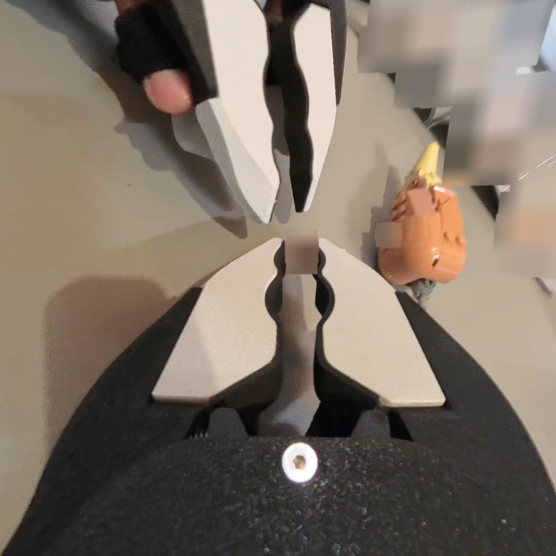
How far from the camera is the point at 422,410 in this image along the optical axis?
63 mm

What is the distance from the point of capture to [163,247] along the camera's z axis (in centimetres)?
15.8

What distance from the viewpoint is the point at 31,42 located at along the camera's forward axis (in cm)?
16.9

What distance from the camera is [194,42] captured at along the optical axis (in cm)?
9.2

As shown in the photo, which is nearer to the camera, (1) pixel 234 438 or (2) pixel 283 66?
(1) pixel 234 438

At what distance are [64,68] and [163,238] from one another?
118 millimetres

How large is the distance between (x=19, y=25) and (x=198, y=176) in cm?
13.1

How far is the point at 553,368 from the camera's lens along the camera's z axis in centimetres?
20.7

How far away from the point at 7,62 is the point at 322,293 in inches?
8.35

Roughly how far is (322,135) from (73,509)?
0.151 metres

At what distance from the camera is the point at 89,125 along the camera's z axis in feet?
0.541

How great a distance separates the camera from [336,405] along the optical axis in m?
0.075

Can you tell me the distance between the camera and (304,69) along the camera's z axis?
0.409 feet

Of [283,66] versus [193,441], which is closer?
[193,441]

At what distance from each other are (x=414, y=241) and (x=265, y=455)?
0.135 m

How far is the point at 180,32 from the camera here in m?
0.091

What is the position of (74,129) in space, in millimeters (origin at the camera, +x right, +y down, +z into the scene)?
(-109, -82, 162)

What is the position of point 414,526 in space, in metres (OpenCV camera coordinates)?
(0.021, 0.037, 0.044)

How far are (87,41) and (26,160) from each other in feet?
0.302

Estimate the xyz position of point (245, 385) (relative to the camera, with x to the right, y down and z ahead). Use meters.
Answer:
(-0.007, 0.024, 0.069)
